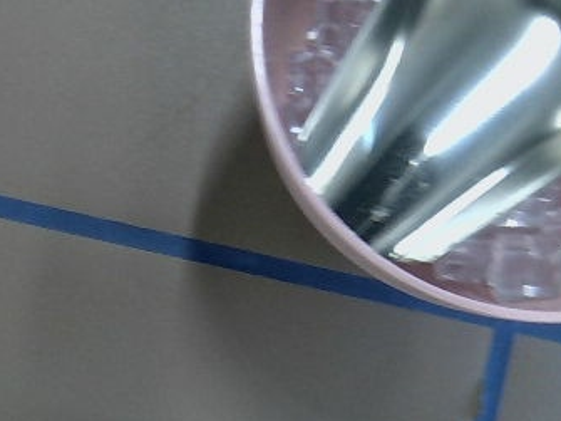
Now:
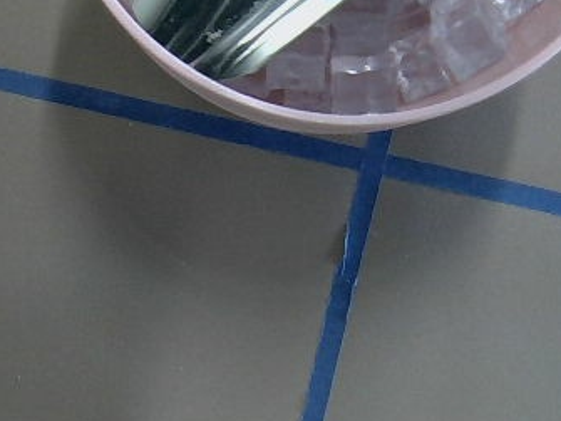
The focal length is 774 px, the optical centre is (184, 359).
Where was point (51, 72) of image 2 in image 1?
[191, 233]
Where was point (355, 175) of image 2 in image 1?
[489, 332]
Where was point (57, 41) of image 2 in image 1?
[196, 201]
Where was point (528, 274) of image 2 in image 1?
out of view
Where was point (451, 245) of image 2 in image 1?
out of view
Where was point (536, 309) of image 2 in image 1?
out of view
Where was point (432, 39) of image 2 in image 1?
out of view
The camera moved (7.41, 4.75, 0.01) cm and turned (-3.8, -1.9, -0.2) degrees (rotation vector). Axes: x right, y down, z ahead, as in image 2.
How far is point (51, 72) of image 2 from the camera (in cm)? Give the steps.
Same point in image 1: (191, 233)
Lens distortion: small
With the camera's turn undone = (191, 233) rotated by (3.8, 1.9, 0.2) degrees = (217, 180)
Disparity in x = 217 − 51 = 166 px
Pixels from centre = 217 − 184 = 33 px
Depth = (focal length × move right − pixels from centre × move ahead) / disparity = (774 × 7.41 − 33 × 0.01) / 166 = (5735.34 − 0.33) / 166 = 5735.01 / 166 = 34.5 cm
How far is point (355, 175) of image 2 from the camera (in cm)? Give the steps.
Same point in image 1: (489, 332)
Lens distortion: small
With the camera's turn undone = (489, 332) rotated by (3.8, 1.9, 0.2) degrees = (521, 281)
Disparity in x = 521 − 355 = 166 px
Pixels from centre = 521 − 184 = 337 px
Depth = (focal length × move right − pixels from centre × move ahead) / disparity = (774 × 7.41 − 337 × 0.01) / 166 = (5735.34 − 3.37) / 166 = 5731.97 / 166 = 34.5 cm
